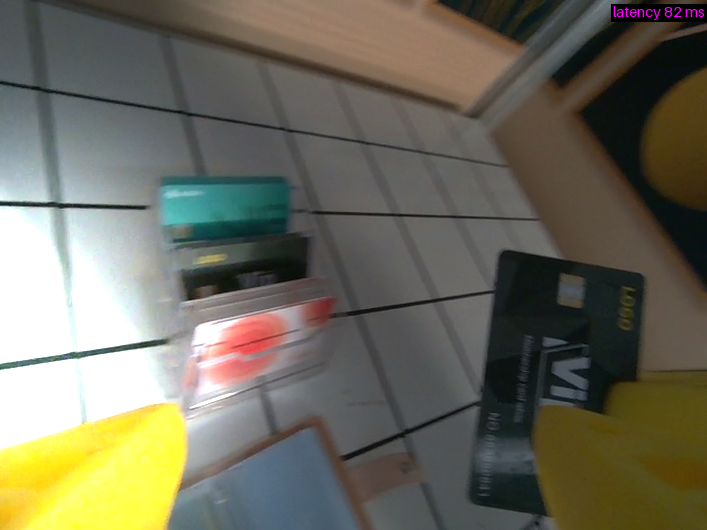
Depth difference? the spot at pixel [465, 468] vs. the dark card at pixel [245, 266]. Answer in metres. 0.073 meters
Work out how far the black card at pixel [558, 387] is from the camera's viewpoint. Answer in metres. 0.144 meters
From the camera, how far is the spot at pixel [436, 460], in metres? 0.329 meters
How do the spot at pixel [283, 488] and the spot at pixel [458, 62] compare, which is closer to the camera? The spot at pixel [283, 488]
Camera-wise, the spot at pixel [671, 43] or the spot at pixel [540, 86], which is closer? The spot at pixel [671, 43]
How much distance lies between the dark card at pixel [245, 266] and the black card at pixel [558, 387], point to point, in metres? 0.184 meters
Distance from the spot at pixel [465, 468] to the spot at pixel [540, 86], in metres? 0.603 meters
